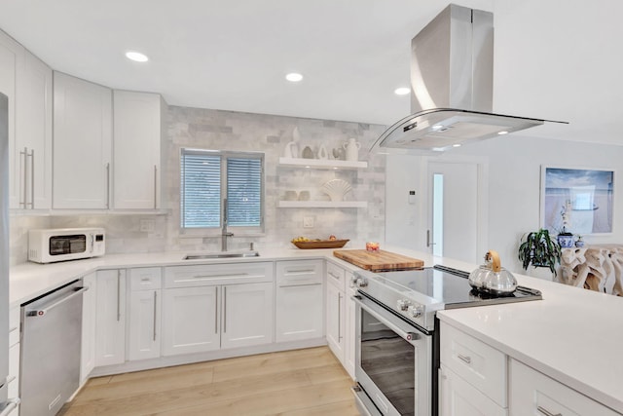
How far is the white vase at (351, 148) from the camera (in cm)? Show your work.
Opposite edges: (351, 138), (351, 161)
Physical size ≈ 26.0 cm
Apparent size = 161 - 138 = 23 px
Focal length ≈ 300 px
Distance = focal length * physical size / apparent size = 300 * 26.0 / 23 = 339.1 cm
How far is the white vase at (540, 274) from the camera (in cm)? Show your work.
Opposite edges: (526, 270), (554, 277)
Physical size ≈ 38.6 cm
Apparent size = sqrt((554 - 526)^2 + (277 - 270)^2) = 29 px
Distance = focal length * physical size / apparent size = 300 * 38.6 / 29 = 399.3 cm
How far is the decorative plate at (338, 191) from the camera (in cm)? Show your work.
Opposite edges: (322, 187), (351, 187)
Physical size ≈ 33.1 cm
Apparent size = 351 - 322 = 29 px
Distance = focal length * physical size / apparent size = 300 * 33.1 / 29 = 342.4 cm
